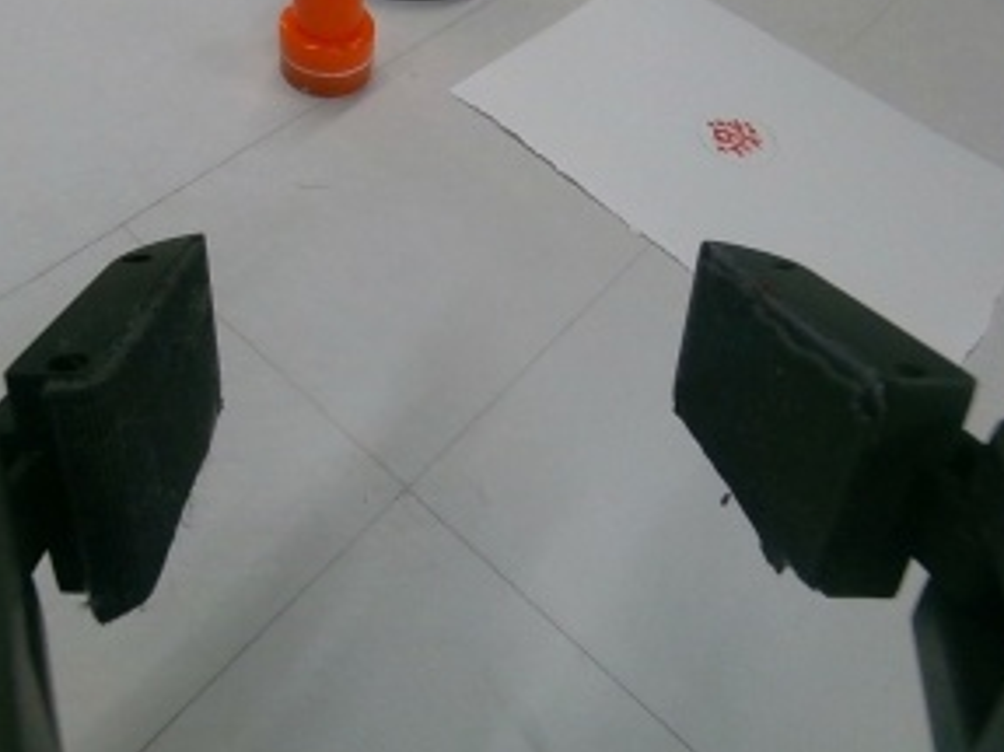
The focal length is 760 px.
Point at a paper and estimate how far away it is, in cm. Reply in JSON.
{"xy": [715, 138], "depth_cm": 21.7}
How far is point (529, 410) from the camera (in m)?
0.163
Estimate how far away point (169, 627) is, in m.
0.131
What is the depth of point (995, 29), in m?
0.263
